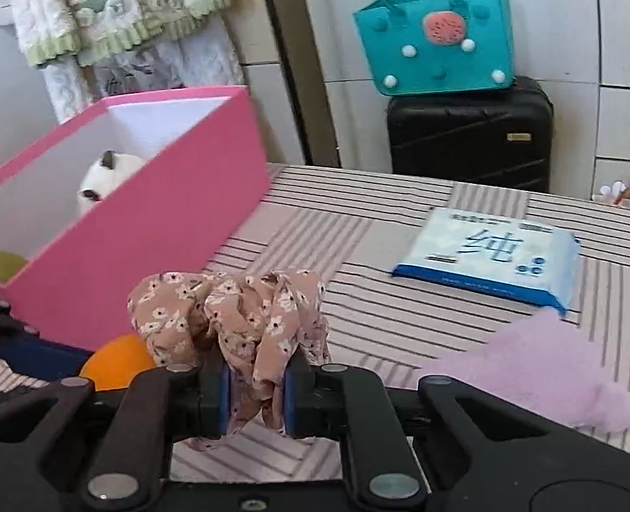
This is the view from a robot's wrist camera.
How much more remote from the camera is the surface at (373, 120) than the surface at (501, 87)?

33.9 cm

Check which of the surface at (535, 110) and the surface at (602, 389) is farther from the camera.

The surface at (535, 110)

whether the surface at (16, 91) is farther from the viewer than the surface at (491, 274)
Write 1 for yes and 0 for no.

1

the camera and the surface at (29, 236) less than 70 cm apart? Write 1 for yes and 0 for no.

1

